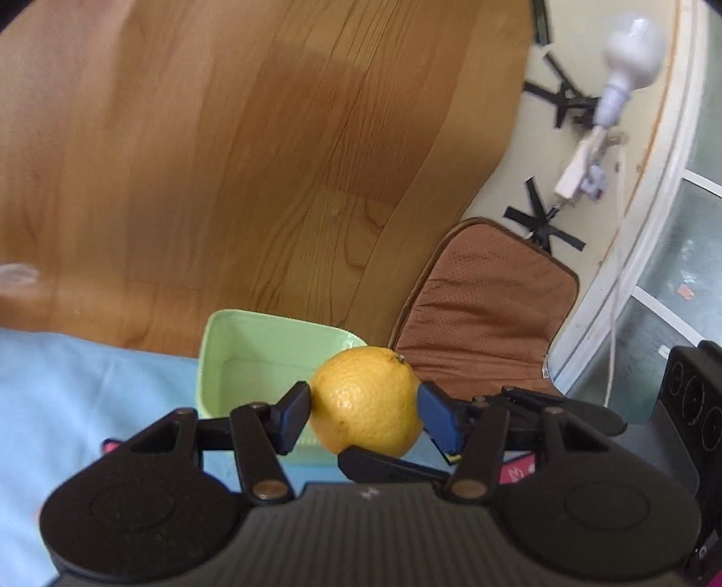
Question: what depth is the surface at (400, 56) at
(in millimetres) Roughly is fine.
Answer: 246

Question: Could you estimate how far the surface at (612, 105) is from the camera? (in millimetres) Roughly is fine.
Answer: 252

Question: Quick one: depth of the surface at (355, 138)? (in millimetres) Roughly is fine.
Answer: 280

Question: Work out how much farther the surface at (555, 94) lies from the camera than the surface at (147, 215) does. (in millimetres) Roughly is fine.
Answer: 76

